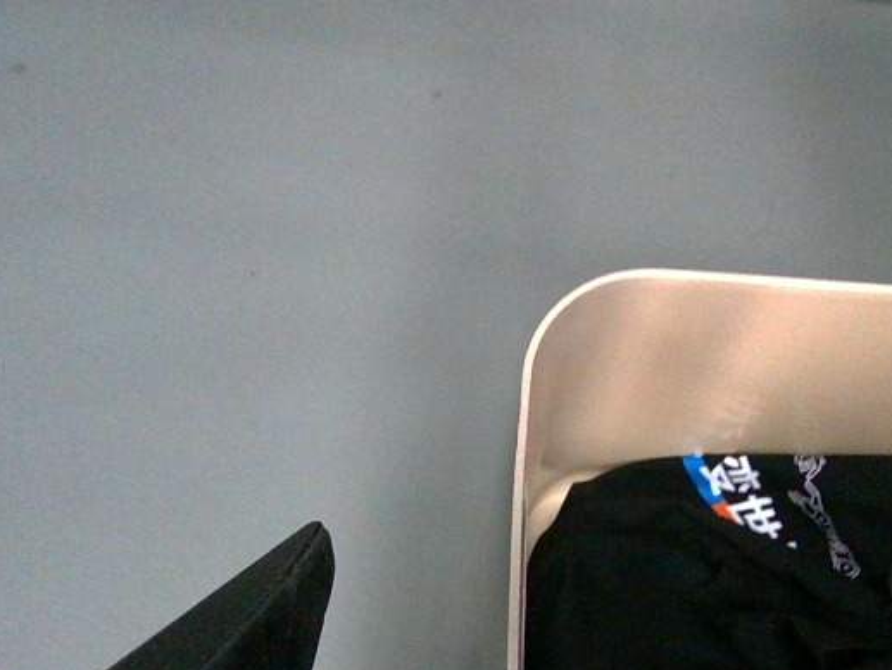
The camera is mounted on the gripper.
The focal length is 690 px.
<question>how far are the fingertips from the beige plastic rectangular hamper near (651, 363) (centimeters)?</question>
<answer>24.8</answer>
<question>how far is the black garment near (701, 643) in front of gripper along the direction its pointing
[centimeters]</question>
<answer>19.6</answer>
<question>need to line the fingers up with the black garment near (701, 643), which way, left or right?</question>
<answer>right</answer>
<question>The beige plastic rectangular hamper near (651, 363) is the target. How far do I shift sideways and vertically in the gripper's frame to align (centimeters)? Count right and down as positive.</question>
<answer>4.3, 7.7</answer>
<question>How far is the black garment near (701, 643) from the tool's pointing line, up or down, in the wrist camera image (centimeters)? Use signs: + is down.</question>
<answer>23.5</answer>
